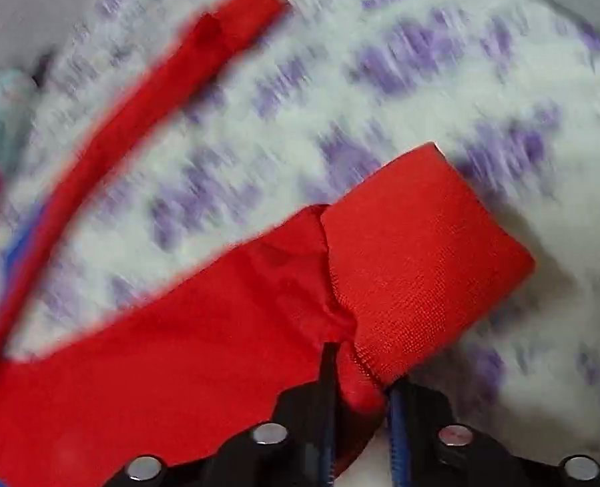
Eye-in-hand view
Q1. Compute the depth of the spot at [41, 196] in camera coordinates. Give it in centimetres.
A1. Looks like 43.0 cm.

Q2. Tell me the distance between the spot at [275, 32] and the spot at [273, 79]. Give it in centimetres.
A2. Approximately 6.6 cm.

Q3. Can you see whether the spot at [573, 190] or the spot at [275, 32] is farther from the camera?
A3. The spot at [275, 32] lies farther out.

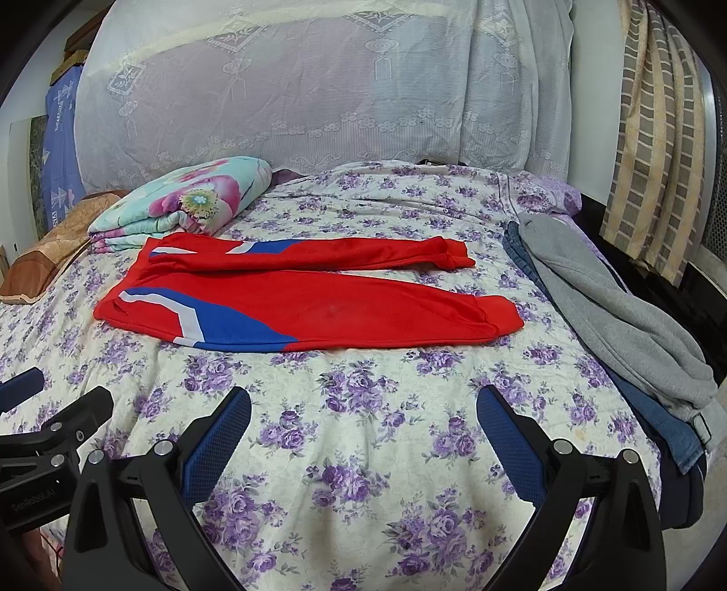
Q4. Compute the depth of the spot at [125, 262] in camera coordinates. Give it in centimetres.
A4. Looks like 42.6 cm.

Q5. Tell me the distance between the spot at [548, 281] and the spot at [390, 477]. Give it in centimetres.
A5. Approximately 43.6 cm.

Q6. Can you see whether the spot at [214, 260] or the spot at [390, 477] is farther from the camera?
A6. The spot at [214, 260] lies farther out.

